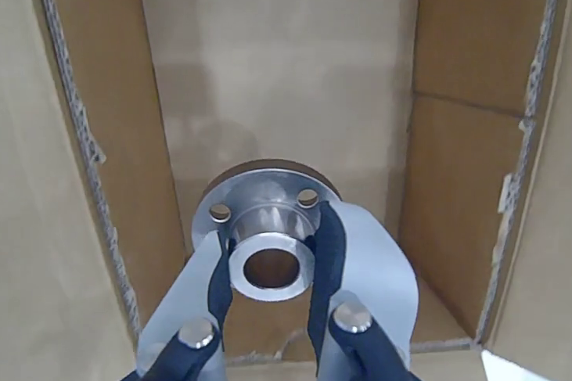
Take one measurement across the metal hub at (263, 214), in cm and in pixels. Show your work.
Actual size ≈ 4.8 cm
Opposite edges: (238, 291), (282, 160)
Apparent size = √((282 − 238)² + (291 − 160)²) = 138 px
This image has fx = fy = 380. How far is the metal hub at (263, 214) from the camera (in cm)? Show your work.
Distance = focal length × actual size ÷ apparent size = 380 × 4.8 ÷ 138 = 13.2 cm
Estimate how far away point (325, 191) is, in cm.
13.2
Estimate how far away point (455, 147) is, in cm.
26.4
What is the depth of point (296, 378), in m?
0.236
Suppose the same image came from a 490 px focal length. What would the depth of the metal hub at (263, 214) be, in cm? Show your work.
Distance = focal length × actual size ÷ apparent size = 490 × 4.8 ÷ 138 = 17.0 cm
